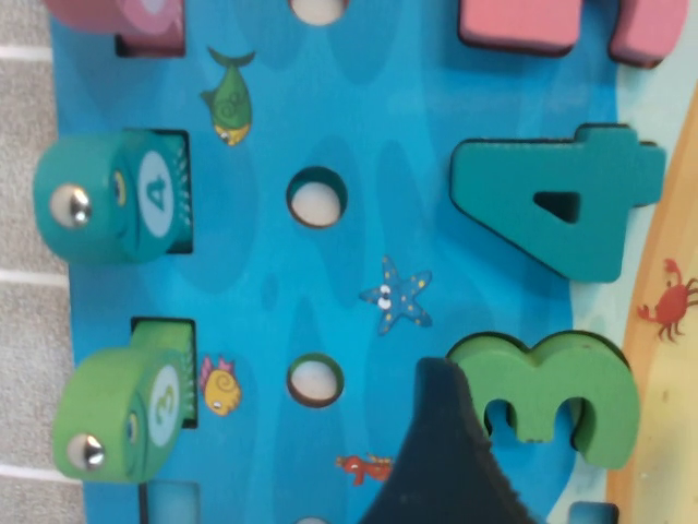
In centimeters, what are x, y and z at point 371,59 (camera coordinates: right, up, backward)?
(0.4, 4.0, -12.6)

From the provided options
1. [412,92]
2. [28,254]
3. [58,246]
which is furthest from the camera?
[28,254]

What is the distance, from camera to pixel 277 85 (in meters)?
0.129

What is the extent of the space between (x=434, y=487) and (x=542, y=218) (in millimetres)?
65

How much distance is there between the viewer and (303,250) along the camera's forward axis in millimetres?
135

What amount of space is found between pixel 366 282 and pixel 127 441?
5.4cm

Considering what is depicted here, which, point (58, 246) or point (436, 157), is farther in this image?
point (436, 157)

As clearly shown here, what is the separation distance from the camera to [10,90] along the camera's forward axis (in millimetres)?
146

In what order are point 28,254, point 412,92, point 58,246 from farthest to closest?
point 28,254 > point 412,92 > point 58,246

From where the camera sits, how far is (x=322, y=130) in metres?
0.130

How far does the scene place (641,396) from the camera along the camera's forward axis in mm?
135

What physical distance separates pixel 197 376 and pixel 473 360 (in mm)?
58

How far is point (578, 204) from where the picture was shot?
121 millimetres

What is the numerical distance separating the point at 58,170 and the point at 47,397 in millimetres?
80

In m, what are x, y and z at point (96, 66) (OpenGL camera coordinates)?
(-0.050, 0.040, -0.132)

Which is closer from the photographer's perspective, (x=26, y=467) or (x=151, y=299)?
(x=151, y=299)

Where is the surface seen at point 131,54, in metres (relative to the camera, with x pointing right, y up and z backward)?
(-0.043, 0.042, -0.130)

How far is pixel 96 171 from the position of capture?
0.334 ft

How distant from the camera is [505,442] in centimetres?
14.0

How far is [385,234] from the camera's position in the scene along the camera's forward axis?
13.3cm

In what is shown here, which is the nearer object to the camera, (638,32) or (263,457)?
(638,32)

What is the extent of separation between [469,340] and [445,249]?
20mm

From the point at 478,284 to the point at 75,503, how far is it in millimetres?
114
